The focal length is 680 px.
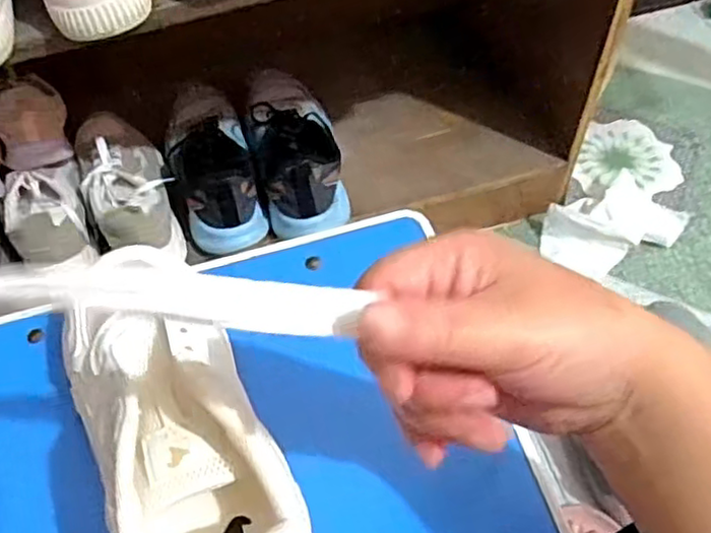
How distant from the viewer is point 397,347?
0.677 feet

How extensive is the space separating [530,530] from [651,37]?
43.94 inches

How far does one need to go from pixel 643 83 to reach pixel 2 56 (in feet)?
3.302

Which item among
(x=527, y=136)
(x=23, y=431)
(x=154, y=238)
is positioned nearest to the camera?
(x=23, y=431)

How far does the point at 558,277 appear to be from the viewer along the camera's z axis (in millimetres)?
235

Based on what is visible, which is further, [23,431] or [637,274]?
[637,274]

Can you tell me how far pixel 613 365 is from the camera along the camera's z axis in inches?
9.07

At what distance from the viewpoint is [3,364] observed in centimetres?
41.6

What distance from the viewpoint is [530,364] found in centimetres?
21.8

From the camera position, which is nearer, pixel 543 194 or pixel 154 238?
pixel 154 238

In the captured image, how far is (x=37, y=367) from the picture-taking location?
417mm

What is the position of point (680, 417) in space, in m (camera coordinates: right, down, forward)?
(0.111, 0.052, 0.241)

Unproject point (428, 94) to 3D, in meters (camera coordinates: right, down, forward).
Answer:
(0.101, -0.243, 0.975)

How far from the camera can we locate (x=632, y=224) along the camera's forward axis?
971 mm

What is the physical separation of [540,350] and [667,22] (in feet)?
4.079

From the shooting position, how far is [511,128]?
3.094ft

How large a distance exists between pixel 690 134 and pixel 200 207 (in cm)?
77.8

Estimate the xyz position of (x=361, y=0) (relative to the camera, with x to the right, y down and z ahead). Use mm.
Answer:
(6, -361, 930)

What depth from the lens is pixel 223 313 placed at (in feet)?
0.675

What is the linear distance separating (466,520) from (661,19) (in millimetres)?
1161

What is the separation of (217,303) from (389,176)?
0.753 meters

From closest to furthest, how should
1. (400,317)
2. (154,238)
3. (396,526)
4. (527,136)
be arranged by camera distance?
(400,317) < (396,526) < (154,238) < (527,136)

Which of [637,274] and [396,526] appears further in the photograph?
[637,274]
